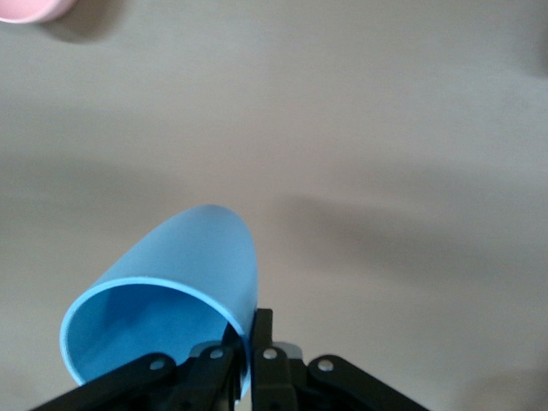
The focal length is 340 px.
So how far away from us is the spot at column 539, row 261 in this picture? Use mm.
420 mm, roughly.
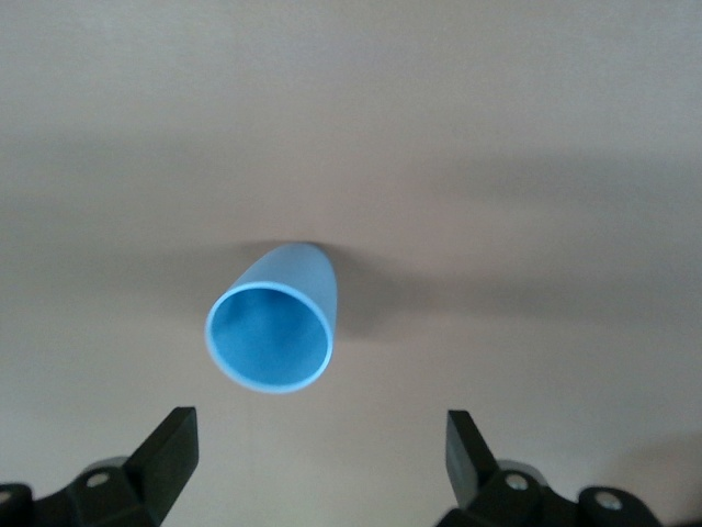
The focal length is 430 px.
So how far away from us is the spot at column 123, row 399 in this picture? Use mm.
428 mm, roughly.
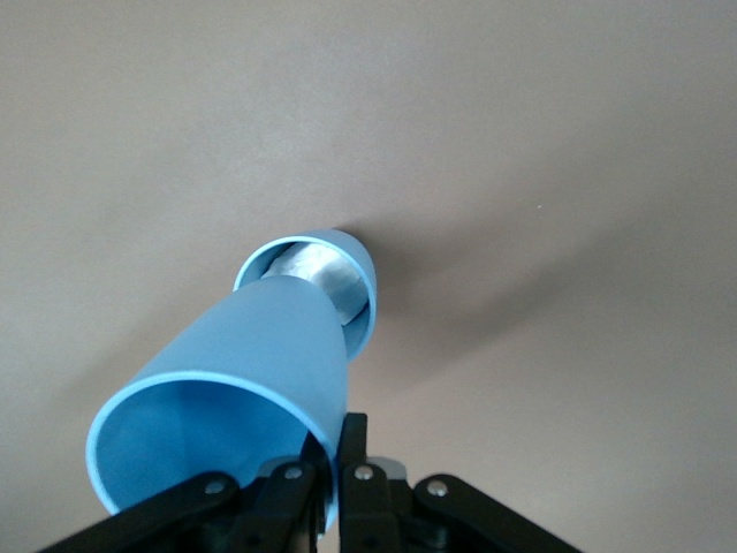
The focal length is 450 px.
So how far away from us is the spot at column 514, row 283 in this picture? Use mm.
335 mm, roughly.
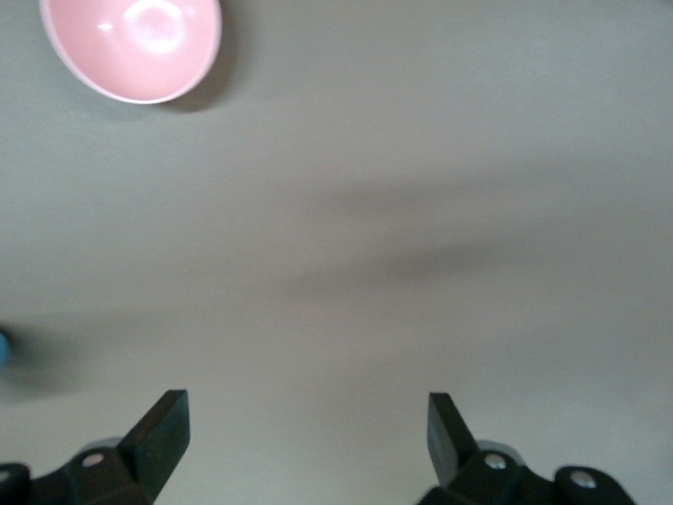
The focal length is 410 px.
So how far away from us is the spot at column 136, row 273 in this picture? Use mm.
448 mm, roughly.
